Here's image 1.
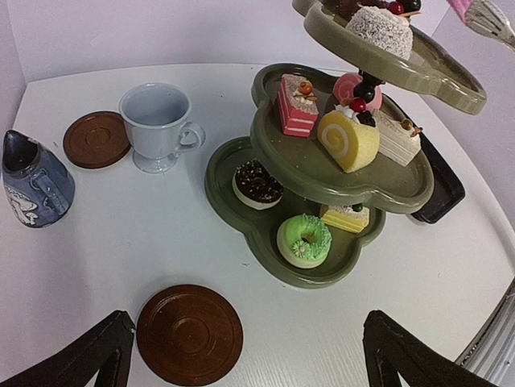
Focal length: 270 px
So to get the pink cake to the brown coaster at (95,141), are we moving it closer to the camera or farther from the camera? farther
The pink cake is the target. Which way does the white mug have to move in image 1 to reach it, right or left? right
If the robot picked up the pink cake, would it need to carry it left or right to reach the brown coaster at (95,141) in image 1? left
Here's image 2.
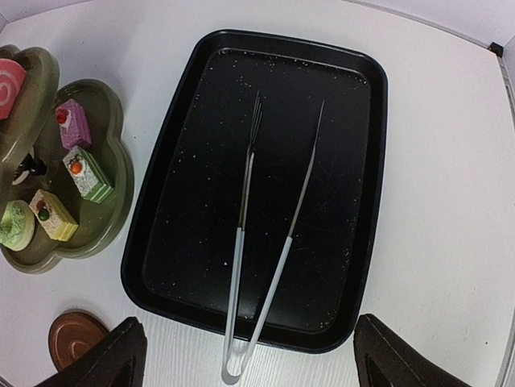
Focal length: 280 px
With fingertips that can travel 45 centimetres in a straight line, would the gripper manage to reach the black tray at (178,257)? yes
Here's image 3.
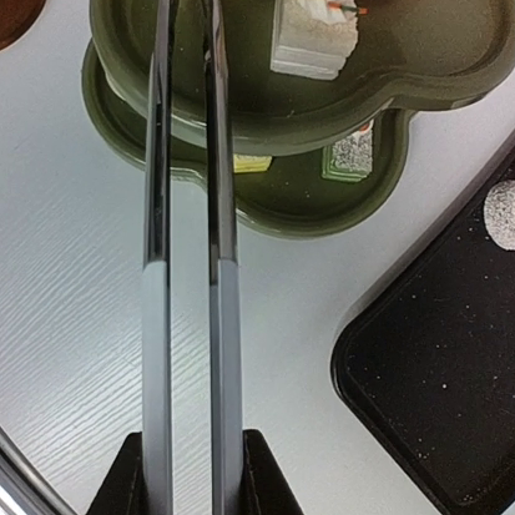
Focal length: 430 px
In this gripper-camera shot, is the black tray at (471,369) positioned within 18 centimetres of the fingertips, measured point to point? no
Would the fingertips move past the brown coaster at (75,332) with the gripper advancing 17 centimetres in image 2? yes
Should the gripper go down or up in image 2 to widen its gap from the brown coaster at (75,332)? up
